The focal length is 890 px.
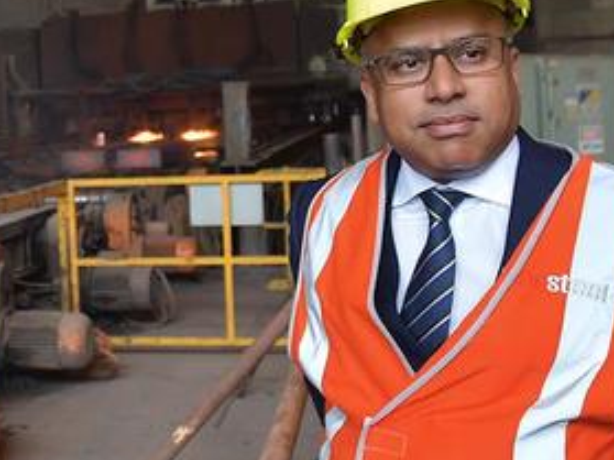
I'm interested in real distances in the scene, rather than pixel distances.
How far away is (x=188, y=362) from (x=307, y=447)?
2.01m

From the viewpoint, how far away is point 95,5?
77.7 feet

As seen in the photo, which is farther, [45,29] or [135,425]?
[45,29]

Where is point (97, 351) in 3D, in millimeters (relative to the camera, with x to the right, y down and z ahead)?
(-1449, 837, 6146)

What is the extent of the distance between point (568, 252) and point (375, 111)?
434 millimetres

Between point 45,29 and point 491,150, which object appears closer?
point 491,150

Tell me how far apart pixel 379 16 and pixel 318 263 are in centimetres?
45

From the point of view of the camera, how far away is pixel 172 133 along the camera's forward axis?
45.8 ft

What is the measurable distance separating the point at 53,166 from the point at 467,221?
11.5 m

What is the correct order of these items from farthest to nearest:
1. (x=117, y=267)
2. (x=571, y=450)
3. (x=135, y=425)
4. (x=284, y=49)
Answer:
(x=284, y=49)
(x=117, y=267)
(x=135, y=425)
(x=571, y=450)

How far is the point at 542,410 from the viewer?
4.34ft

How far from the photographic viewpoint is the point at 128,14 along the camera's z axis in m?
15.0

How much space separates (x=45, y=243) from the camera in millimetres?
7414

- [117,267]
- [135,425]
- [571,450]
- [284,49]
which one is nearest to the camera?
[571,450]

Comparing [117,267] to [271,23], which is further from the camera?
[271,23]

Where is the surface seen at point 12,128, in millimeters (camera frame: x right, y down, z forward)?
(-4996, -1714, 14901)

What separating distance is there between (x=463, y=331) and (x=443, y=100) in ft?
1.25

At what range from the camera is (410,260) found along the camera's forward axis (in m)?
1.54

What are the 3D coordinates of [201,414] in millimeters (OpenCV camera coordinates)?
(-351, 610, 2956)

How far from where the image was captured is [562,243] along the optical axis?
4.54 feet

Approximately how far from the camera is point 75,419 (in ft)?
17.6

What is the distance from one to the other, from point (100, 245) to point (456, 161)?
7.35 m

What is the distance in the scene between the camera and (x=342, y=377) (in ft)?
4.90
